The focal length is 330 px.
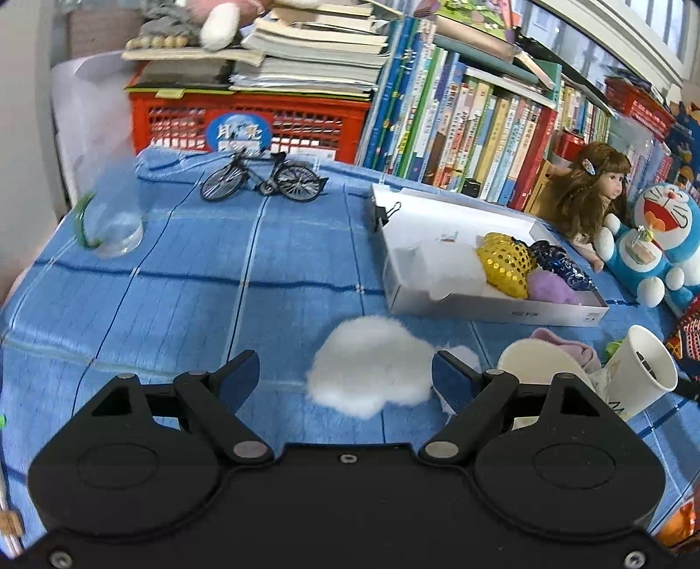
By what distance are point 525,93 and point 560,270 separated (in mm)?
346

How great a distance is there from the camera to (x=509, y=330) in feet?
0.996

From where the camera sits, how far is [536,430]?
0.059 m

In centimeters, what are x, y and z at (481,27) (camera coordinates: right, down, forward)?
(24.8, -45.9, 43.6)

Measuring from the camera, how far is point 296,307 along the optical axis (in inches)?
10.88

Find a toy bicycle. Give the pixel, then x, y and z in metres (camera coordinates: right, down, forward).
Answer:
(263, 177), at (-0.119, -0.138, 0.435)

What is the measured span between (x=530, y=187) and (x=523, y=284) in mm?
339

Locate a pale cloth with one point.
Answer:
(565, 346)

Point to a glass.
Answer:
(110, 219)

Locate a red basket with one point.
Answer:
(245, 123)

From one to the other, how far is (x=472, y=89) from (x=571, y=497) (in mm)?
594

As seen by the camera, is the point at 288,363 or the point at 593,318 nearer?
the point at 288,363

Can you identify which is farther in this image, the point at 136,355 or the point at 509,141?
the point at 509,141

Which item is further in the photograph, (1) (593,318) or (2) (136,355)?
(1) (593,318)

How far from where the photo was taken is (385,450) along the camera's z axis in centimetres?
6.1

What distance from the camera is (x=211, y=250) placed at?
31.1 cm

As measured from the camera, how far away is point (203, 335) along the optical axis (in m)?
0.233

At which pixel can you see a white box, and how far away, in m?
(495, 307), 0.293 m

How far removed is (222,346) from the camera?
22.9 centimetres

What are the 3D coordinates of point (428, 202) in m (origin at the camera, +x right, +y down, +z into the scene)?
(0.118, -0.107, 0.462)

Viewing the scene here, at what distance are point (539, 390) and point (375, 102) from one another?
48.0 centimetres

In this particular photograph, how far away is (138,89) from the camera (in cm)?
35.3
